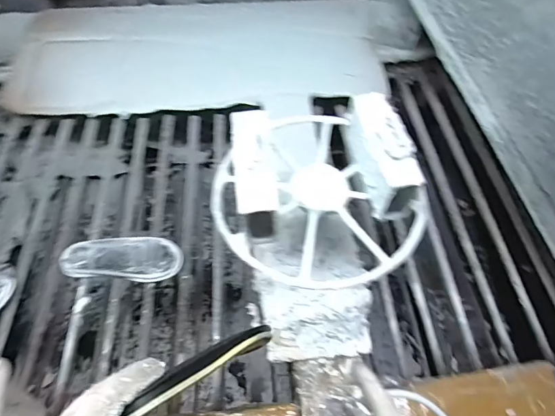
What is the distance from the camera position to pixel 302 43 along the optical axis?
1.185 meters

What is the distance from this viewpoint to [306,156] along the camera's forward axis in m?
0.613

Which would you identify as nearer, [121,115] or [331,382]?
[331,382]

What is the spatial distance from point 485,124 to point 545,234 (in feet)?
0.873

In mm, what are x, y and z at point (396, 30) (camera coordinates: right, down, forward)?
(348, -514, 1148)

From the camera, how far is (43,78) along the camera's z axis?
1.143 meters

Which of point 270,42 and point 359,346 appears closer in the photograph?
point 359,346

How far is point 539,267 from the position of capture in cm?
77.0

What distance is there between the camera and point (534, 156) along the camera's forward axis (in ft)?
2.199

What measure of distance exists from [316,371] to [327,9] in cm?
109.0

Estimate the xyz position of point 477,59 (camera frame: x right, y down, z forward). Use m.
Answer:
(0.413, -0.307, 0.808)

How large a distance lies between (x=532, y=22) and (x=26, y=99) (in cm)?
120.4

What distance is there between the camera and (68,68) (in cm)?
115.2

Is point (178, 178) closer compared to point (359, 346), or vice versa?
point (359, 346)

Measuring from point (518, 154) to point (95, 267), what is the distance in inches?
32.52

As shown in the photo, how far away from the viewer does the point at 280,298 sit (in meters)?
0.655

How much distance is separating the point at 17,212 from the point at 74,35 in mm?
525

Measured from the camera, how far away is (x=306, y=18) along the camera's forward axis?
1.247m

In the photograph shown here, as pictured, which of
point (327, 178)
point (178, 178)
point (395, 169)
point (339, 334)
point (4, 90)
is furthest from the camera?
point (4, 90)

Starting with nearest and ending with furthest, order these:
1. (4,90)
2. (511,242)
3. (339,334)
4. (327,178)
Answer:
(327,178), (339,334), (511,242), (4,90)

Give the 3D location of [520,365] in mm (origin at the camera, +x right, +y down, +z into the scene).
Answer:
(411, 267, 652)

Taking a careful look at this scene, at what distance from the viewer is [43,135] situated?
3.420 feet

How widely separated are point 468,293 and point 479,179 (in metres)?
0.335
